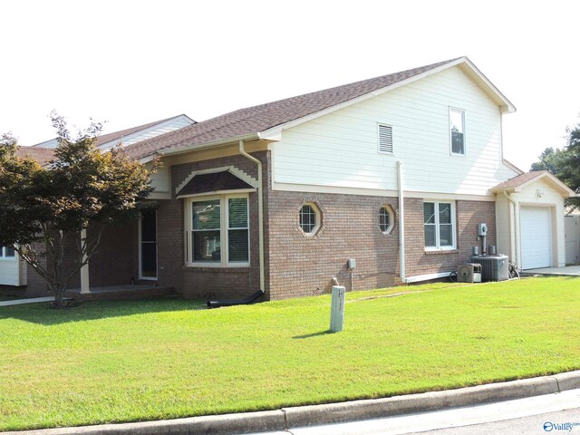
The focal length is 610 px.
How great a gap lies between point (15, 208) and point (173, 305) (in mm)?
3986

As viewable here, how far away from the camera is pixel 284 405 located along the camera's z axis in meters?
5.93

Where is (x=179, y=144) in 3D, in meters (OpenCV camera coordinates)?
(-2.99, -1.98, 16.52)

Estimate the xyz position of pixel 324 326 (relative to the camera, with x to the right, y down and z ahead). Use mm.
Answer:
(584, 1828, 10180)

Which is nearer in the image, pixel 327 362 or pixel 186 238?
pixel 327 362

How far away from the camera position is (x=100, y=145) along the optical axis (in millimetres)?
23266

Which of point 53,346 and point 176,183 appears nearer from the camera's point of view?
point 53,346

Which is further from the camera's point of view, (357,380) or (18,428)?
(357,380)

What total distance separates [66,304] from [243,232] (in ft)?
14.5

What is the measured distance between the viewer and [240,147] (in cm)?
1409

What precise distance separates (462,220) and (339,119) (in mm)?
6262

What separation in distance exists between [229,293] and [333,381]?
845 cm

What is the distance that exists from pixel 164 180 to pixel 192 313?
16.7 ft

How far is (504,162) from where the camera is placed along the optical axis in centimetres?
2138

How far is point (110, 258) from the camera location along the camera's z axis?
57.6 feet

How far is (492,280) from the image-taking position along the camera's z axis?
18766 millimetres

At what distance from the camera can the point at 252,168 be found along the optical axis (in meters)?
14.4

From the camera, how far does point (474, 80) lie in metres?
20.2

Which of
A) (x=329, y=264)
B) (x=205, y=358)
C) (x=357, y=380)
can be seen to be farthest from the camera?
(x=329, y=264)

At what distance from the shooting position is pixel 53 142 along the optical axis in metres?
29.9

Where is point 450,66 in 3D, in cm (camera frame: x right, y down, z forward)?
(504, -473, 1906)

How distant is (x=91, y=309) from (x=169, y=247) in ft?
11.4

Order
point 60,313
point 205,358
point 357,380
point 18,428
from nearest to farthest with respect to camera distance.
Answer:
1. point 18,428
2. point 357,380
3. point 205,358
4. point 60,313
